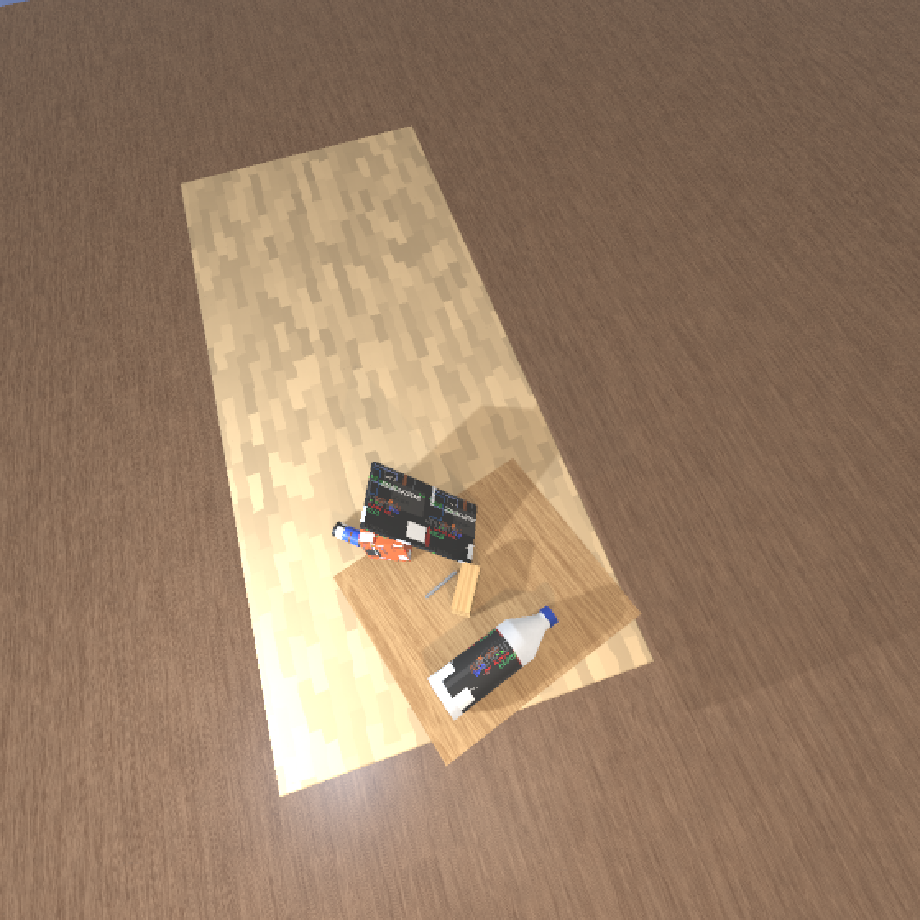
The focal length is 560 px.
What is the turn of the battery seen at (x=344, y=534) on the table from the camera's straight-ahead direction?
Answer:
Roughly 62 deg
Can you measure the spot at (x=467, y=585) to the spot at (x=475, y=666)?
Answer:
Roughly 4.9 inches
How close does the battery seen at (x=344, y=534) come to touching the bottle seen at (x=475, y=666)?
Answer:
Roughly 9.5 inches
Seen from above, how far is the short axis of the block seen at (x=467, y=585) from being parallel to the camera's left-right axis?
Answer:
Roughly 18 deg
